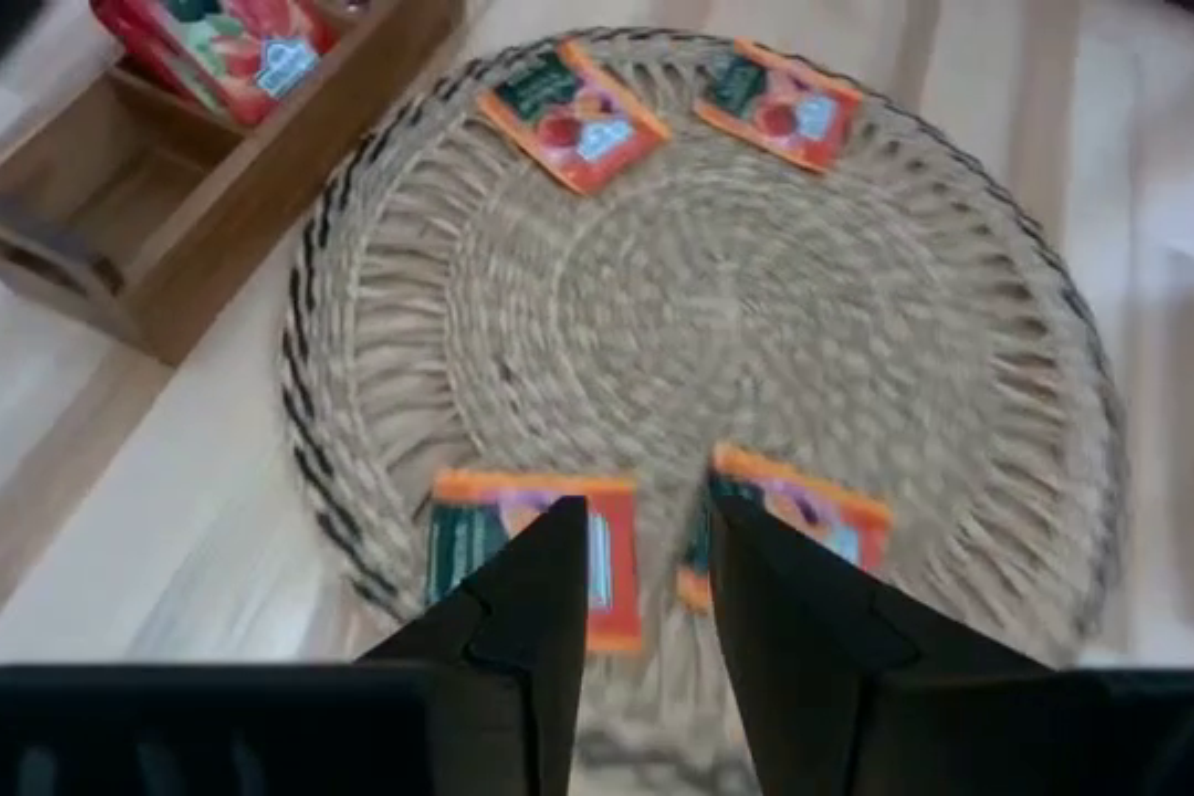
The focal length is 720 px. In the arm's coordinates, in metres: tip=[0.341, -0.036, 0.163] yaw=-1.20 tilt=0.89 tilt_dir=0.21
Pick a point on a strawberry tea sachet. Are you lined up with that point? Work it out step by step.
Strawberry tea sachet: at (567, 111)
Going straight down, the gripper lands at: (529, 690)
Error right in the image ≈ 0.005 m
Error up in the image ≈ 0.264 m
Image right, in the arm's axes = (cos(yaw), sin(yaw)) = (cos(-1.20), sin(-1.20)) = (0.362, -0.932)
Image up, in the arm's axes = (-sin(yaw), cos(yaw)) = (0.932, 0.362)
Move = error right × image right + error up × image up = 0.005 × (0.362, -0.932) + 0.264 × (0.932, 0.362) = (0.248, 0.091) m
New position = tip + move = (0.341, -0.036) + (0.248, 0.091) = (0.589, 0.055) m
Length of the move = √(0.248² + 0.091²) = 0.264 m
Lined up (within 0.02 m)? 0.264 ≥ 0.02, so no
